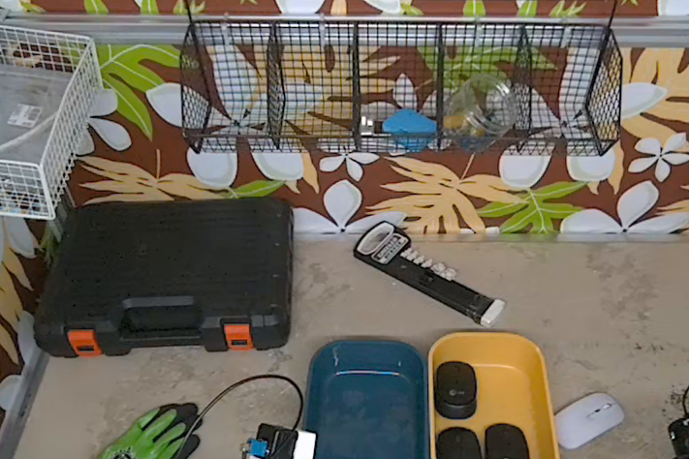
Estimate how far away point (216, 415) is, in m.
0.999
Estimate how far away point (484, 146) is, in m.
0.924
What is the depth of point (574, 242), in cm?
123.6
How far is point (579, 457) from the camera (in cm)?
97.1
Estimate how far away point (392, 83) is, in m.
0.998
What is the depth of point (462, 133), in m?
0.948
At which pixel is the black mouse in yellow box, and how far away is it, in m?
(459, 457), 0.937 m
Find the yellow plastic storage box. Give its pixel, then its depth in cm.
(492, 432), 97.4 cm
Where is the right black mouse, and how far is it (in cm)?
(505, 451), 94.9 cm
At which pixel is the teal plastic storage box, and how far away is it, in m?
(367, 395), 1.035 m
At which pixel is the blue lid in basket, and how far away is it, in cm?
(412, 128), 96.5 cm
